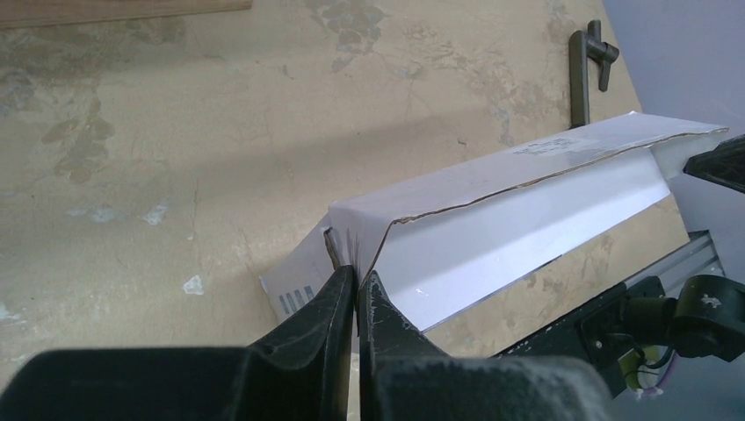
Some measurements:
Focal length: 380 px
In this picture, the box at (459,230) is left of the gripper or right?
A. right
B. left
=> A.
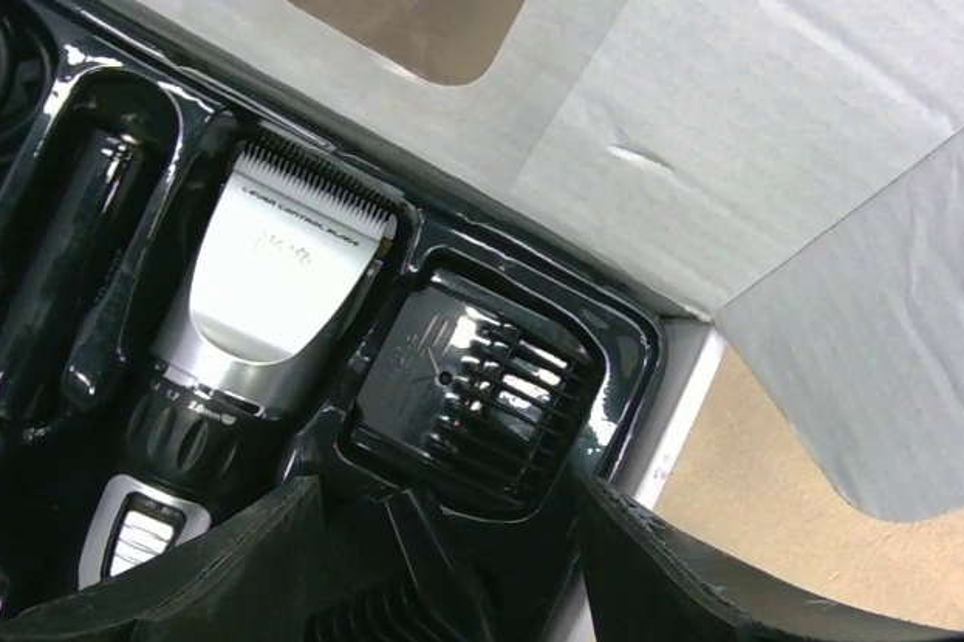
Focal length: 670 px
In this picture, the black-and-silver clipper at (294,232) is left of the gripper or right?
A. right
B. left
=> B.
